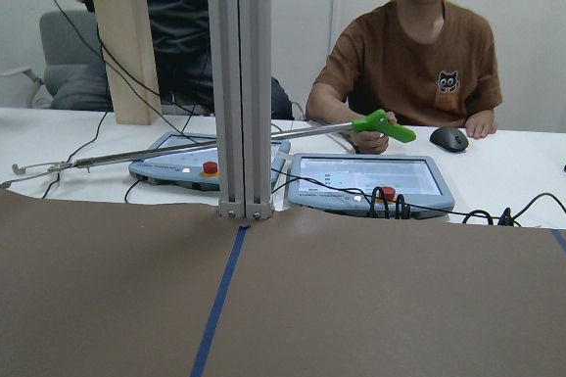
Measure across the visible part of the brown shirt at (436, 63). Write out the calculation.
True size ≈ 51.4 cm
Endpoints: (327, 60), (496, 66)
Size in the image = sqrt((496 - 327)^2 + (66 - 60)^2) = 169 px
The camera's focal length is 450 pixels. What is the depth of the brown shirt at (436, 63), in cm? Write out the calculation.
Distance = focal length * true size / size in the image = 450 * 51.4 / 169 = 136.9 cm
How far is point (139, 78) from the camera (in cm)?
112.3
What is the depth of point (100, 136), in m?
1.104
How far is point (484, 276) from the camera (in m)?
0.501
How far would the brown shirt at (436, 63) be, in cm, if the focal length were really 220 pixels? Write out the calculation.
Distance = focal length * true size / size in the image = 220 * 51.4 / 169 = 66.9 cm
